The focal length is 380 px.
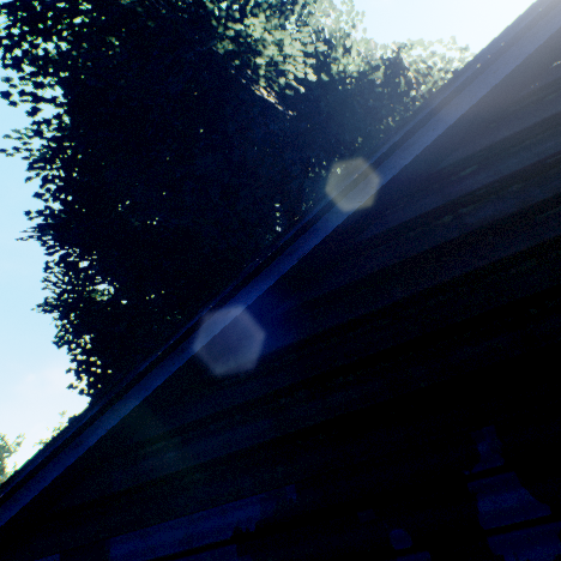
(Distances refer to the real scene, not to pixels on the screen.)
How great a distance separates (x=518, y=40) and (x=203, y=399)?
3346 millimetres

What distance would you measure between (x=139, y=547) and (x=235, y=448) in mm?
1009

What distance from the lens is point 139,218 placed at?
15211mm

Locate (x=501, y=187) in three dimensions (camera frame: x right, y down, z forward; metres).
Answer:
(1.53, -0.65, 2.54)

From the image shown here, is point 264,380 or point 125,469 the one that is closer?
point 264,380

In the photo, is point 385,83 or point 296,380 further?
point 385,83

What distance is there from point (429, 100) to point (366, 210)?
31.4 inches

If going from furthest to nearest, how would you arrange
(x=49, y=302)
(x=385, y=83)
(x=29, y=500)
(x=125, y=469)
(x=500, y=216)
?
(x=49, y=302)
(x=385, y=83)
(x=125, y=469)
(x=29, y=500)
(x=500, y=216)

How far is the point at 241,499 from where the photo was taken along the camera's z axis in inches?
108

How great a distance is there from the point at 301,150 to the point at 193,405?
13797mm

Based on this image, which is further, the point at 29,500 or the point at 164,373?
the point at 29,500

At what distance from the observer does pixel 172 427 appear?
3190 millimetres

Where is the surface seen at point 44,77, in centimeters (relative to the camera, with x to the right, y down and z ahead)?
(-866, -752, 1405)

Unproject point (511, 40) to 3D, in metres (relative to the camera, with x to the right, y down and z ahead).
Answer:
(1.43, -1.49, 2.21)

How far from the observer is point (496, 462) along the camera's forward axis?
2132mm

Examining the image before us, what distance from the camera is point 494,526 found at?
2.06 meters

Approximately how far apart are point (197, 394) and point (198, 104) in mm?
12821

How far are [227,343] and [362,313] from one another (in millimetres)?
1076

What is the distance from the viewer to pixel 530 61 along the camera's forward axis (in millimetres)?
2247

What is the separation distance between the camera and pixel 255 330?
122 inches

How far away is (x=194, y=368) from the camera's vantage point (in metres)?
3.07

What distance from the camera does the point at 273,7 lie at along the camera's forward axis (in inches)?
397

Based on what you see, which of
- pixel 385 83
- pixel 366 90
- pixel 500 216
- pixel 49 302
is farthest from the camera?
pixel 49 302
